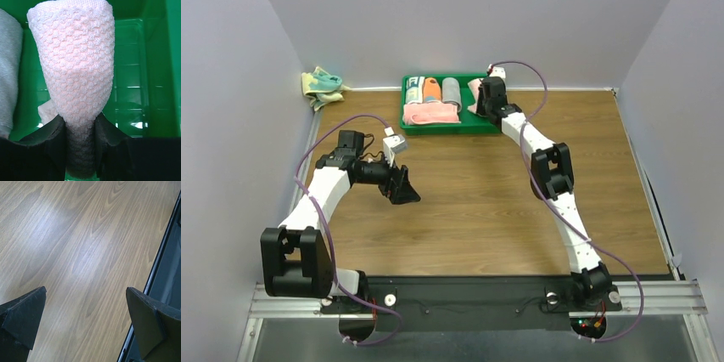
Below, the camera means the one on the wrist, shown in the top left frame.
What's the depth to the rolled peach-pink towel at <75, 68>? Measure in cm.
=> The depth is 9.4 centimetres.
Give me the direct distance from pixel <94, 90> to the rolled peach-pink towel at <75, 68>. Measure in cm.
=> It's about 2.0 centimetres.
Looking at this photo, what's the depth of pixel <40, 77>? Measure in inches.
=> About 7.4 inches.
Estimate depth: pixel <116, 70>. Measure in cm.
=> About 17.4 centimetres from the camera.
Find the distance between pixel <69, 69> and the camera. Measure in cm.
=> 9.4 centimetres or so.
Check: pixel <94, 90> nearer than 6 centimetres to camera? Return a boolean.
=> False
